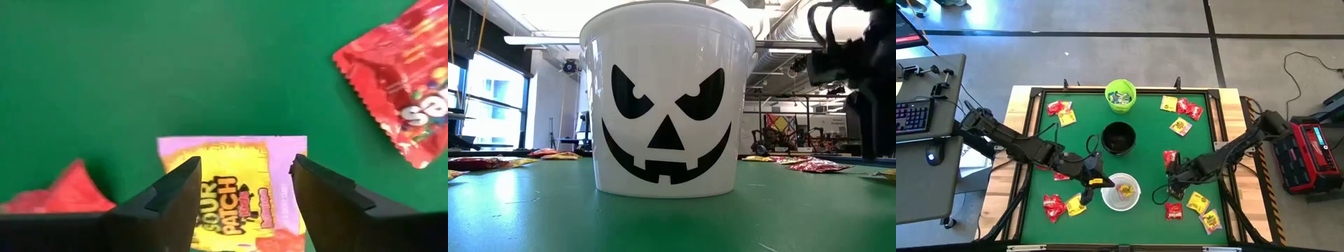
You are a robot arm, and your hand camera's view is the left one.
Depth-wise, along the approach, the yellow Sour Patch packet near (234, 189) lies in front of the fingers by 0.011 meters.
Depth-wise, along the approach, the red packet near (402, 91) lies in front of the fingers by 0.018 meters.
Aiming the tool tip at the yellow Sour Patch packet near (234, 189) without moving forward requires 0.007 meters left and 0.022 meters down.
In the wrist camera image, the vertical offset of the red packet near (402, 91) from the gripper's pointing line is 0.032 meters up.
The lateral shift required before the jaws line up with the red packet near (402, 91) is 0.078 meters right.
